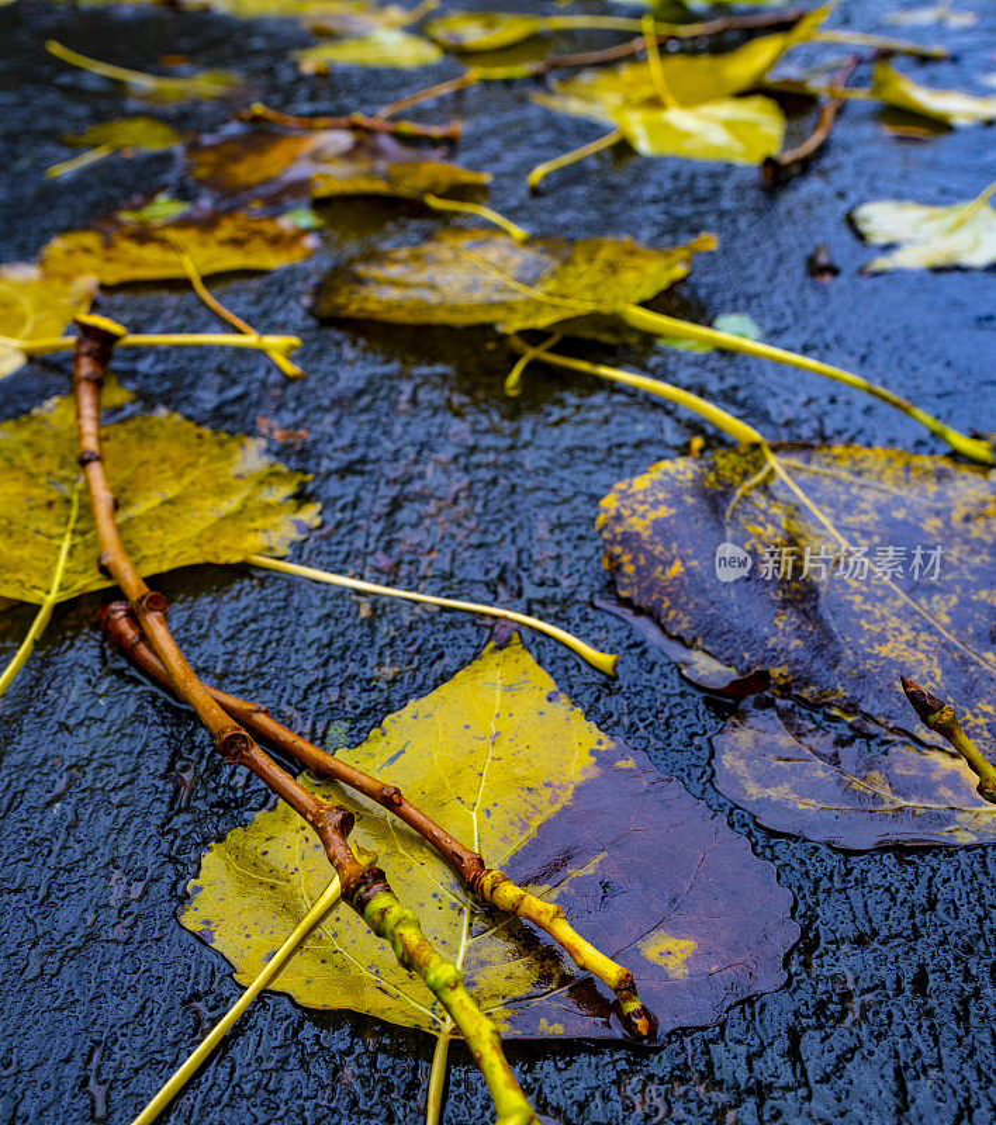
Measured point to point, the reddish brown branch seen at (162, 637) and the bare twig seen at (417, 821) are 1.7 inches apart.
